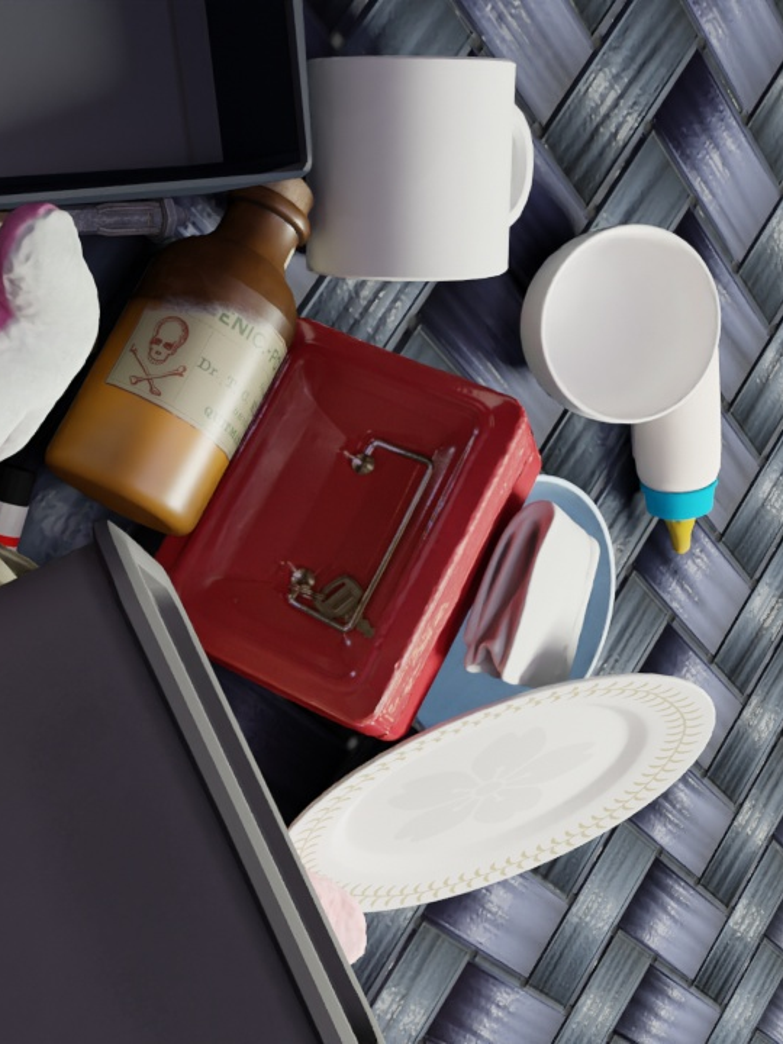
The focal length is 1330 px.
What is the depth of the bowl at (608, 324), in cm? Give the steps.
Opposite edges: (520, 324), (720, 324)
True span ≈ 10.7 cm
Span in pixels = 720 - 520 = 200 px
Depth = focal length * true span / span in pixels = 1330 * 10.7 / 200 = 71.2 cm
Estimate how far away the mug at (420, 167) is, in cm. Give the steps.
Opposite edges: (308, 175), (533, 173)
True span ≈ 10.2 cm
Span in pixels = sqrt((533 - 308)^2 + (175 - 173)^2) = 225 px
Depth = focal length * true span / span in pixels = 1330 * 10.2 / 225 = 60.3 cm
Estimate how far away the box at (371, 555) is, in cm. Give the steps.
Opposite edges: (430, 365), (265, 688)
True span ≈ 15.8 cm
Span in pixels = sqrt((430 - 265)^2 + (688 - 365)^2) = 363 px
Depth = focal length * true span / span in pixels = 1330 * 15.8 / 363 = 57.9 cm
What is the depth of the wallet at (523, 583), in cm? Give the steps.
Opposite edges: (553, 503), (506, 683)
True span ≈ 8.7 cm
Span in pixels = sqrt((553 - 506)^2 + (683 - 503)^2) = 186 px
Depth = focal length * true span / span in pixels = 1330 * 8.7 / 186 = 62.2 cm
